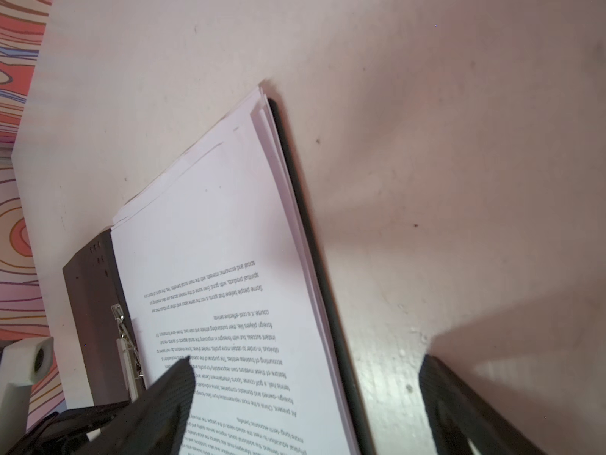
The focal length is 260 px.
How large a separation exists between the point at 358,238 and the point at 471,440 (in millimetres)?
65

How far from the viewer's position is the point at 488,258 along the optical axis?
0.08 m

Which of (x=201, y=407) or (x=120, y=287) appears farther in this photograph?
(x=120, y=287)

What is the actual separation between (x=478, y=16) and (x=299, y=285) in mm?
113

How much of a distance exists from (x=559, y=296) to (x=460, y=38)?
0.250 feet

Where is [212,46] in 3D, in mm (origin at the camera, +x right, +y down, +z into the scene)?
(-50, -94, 141)

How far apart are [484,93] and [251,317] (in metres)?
0.14

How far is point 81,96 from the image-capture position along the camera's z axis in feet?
0.90

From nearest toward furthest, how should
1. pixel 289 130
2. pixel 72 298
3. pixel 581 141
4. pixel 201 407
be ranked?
1. pixel 581 141
2. pixel 289 130
3. pixel 201 407
4. pixel 72 298

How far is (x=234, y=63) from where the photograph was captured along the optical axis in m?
0.13

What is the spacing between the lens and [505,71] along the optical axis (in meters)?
0.07

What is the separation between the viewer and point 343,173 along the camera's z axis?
0.10m

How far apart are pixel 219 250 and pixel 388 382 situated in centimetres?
11.2

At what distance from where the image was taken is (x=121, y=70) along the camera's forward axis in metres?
0.21

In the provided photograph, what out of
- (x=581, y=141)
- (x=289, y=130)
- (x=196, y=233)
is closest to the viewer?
(x=581, y=141)

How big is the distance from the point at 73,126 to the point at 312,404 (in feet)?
1.24

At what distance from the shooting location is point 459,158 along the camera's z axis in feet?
0.27

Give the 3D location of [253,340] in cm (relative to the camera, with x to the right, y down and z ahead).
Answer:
(-2.9, 6.3, 15.1)

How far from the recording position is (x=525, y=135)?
0.233 ft

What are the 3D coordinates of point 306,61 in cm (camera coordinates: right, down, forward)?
(0.1, -6.6, 10.8)

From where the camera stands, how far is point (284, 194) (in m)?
0.12

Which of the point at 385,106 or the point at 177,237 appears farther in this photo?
the point at 177,237

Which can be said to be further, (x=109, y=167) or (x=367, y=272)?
(x=109, y=167)
